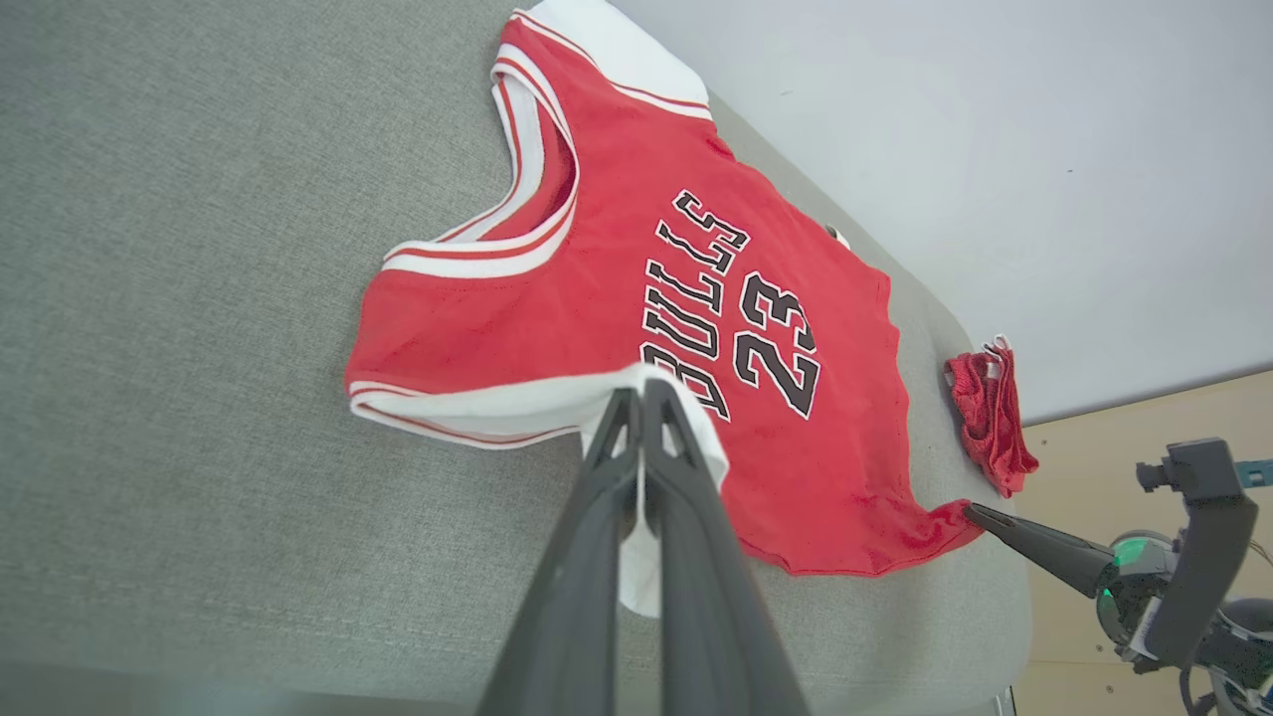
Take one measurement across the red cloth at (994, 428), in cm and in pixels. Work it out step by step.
Actual size ≈ 16.2 cm
Opposite edges: (976, 353), (1011, 496)
Size in pixels = sqrt((1011 - 976)^2 + (496 - 353)^2) = 147 px
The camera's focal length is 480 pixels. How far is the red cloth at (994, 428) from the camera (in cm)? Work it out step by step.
Distance = focal length * actual size / size in pixels = 480 * 16.2 / 147 = 52.9 cm
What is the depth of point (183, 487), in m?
0.15
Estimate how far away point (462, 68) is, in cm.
24.8
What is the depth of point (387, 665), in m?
0.18
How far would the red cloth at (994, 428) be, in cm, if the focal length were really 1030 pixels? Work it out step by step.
Distance = focal length * actual size / size in pixels = 1030 * 16.2 / 147 = 113.5 cm
